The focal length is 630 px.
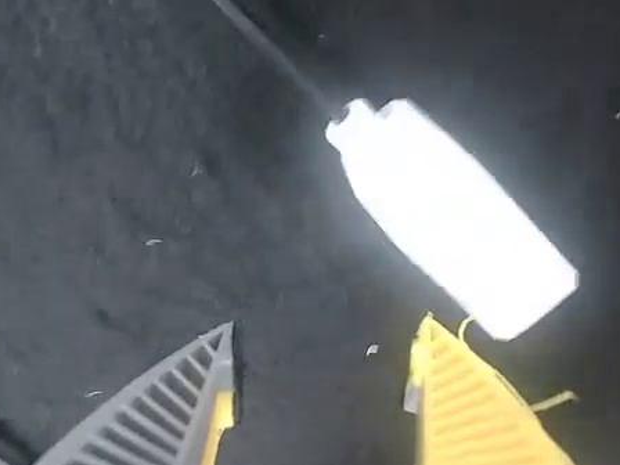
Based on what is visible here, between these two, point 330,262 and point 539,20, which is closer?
point 539,20

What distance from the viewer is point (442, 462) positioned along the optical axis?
3.56 inches

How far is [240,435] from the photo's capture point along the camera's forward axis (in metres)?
0.180

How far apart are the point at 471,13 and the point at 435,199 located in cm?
4.1

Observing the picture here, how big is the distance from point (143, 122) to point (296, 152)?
3.5cm

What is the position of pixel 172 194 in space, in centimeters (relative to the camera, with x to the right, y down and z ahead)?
(-3.3, -0.9, 15.0)

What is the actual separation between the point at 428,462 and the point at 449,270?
0.072 meters

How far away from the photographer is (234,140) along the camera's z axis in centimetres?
14.5

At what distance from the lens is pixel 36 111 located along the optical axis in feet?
0.460

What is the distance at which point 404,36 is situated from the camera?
0.449 feet

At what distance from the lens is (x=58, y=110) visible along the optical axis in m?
0.140

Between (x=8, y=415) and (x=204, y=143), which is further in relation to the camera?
(x=8, y=415)

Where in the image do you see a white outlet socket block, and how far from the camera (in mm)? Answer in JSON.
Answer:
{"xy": [450, 216], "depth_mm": 151}

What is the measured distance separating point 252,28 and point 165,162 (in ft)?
0.119

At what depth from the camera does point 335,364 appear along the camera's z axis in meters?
0.172

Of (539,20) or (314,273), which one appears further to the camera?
(314,273)

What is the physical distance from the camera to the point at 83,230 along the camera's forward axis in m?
0.153

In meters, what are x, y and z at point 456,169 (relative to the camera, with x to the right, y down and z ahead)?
(0.034, -0.014, 0.146)
